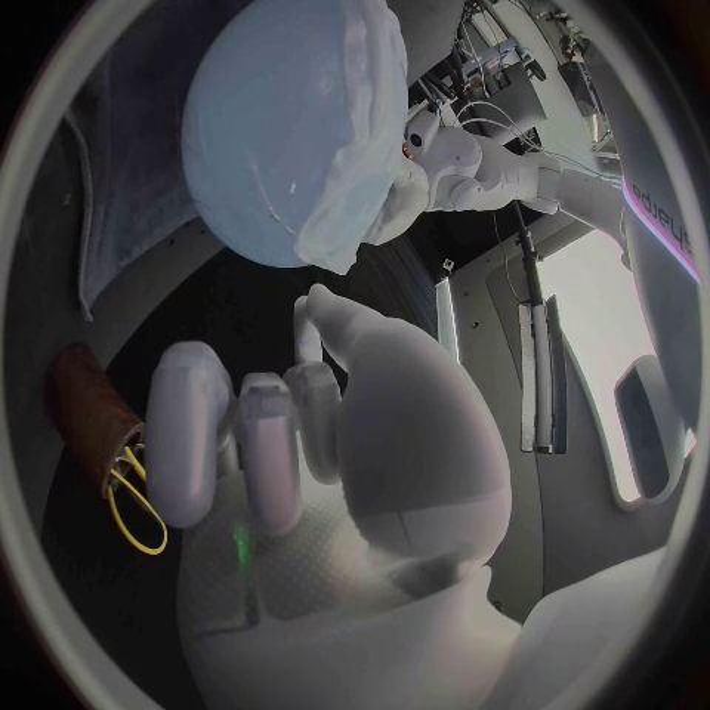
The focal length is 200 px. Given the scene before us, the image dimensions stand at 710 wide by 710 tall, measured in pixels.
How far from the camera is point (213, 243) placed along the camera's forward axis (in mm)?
283

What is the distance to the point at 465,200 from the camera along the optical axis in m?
0.236

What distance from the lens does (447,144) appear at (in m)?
0.192

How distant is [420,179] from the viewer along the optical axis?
187 millimetres

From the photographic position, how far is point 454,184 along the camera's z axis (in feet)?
0.742

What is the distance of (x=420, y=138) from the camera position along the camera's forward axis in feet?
0.620

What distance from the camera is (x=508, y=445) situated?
1.133 meters

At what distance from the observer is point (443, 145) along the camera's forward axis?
0.636 feet
